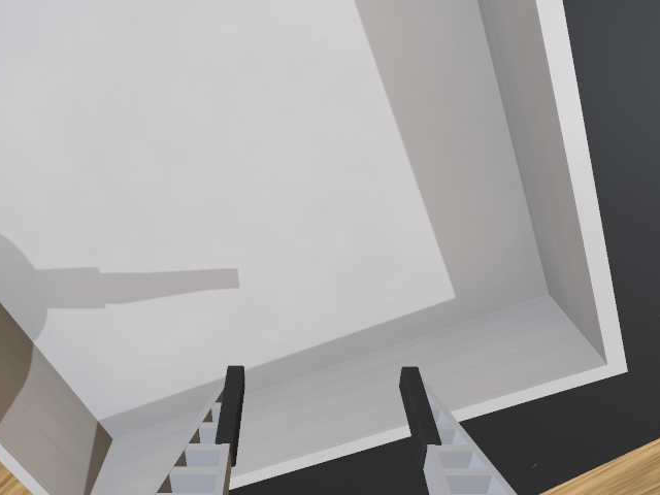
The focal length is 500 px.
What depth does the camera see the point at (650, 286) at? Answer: The distance from the camera to the point at (650, 286) is 23.3 cm.
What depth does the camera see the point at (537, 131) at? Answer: The distance from the camera to the point at (537, 131) is 16.5 cm.
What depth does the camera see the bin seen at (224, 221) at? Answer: The distance from the camera to the bin seen at (224, 221) is 20.4 cm.
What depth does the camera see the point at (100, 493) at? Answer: The distance from the camera to the point at (100, 493) is 22.5 cm.
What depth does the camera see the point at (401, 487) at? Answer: The distance from the camera to the point at (401, 487) is 28.6 cm.
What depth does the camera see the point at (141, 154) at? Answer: The distance from the camera to the point at (141, 154) is 18.9 cm.
